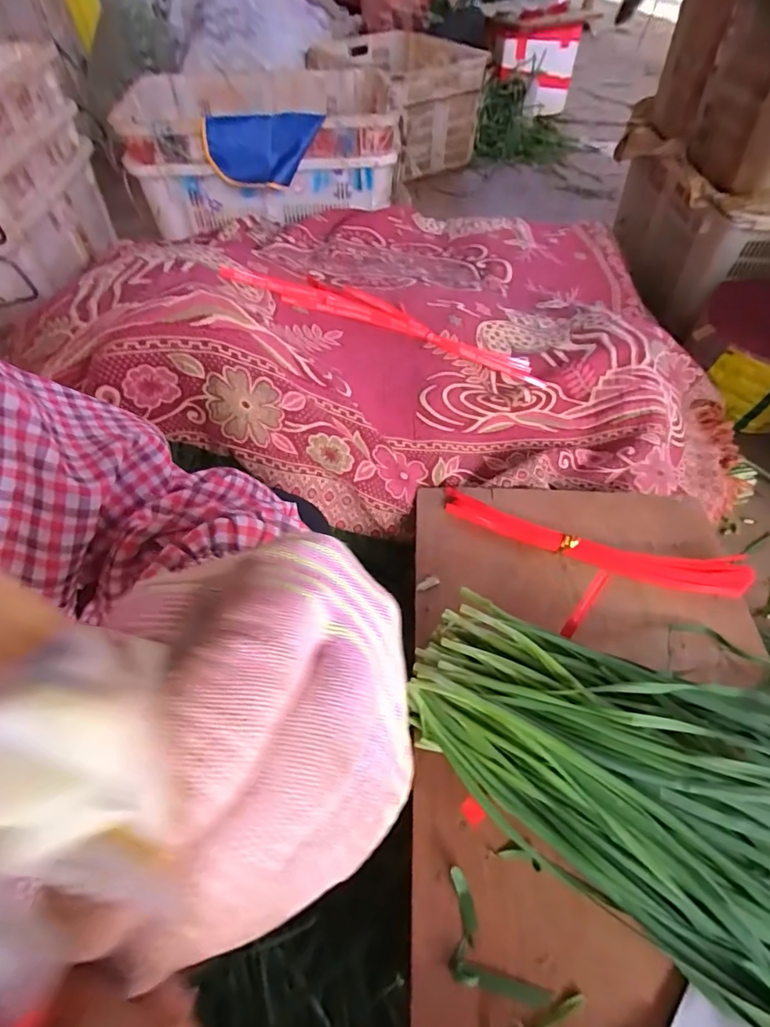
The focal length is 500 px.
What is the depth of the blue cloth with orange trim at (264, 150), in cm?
112.2
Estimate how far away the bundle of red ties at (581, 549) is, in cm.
60.0
